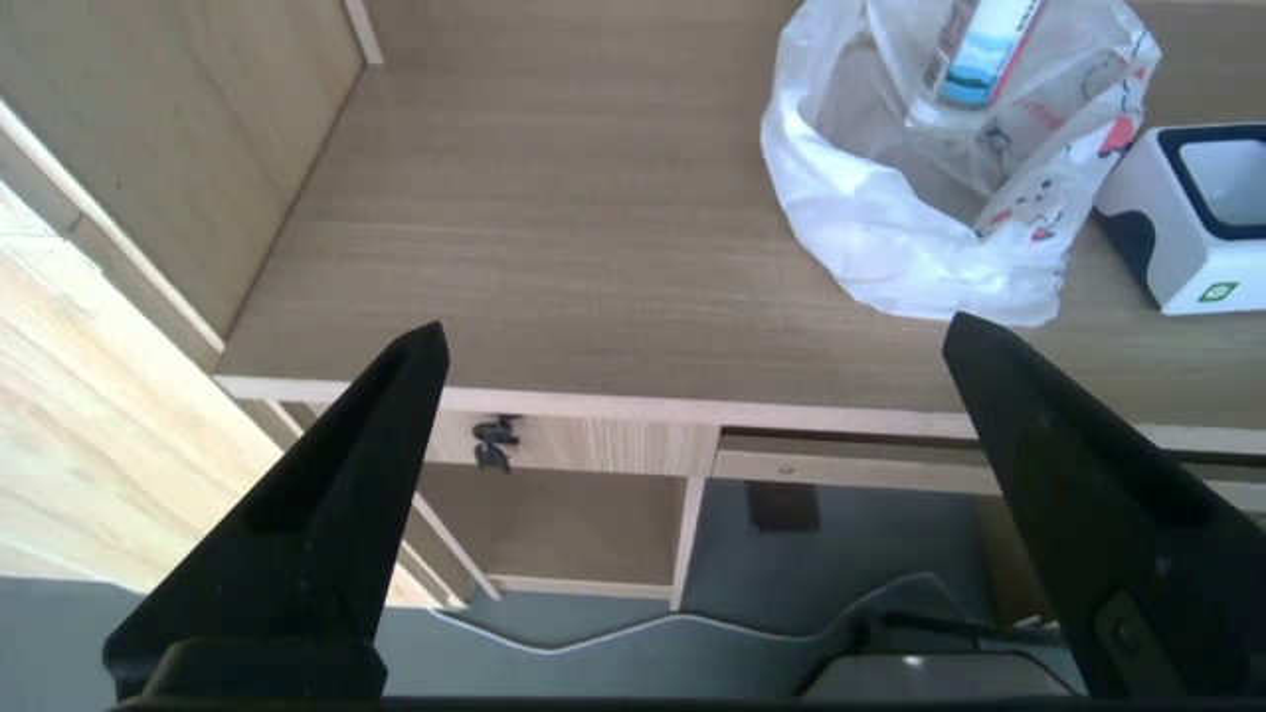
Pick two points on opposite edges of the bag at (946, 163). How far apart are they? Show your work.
Physical span: about 22.8 cm
Opposite edges: (768, 163), (1114, 163)
Span in pixels = 1114 - 768 = 346 px
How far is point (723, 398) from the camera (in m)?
0.38
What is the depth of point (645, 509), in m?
0.96
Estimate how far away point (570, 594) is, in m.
1.00
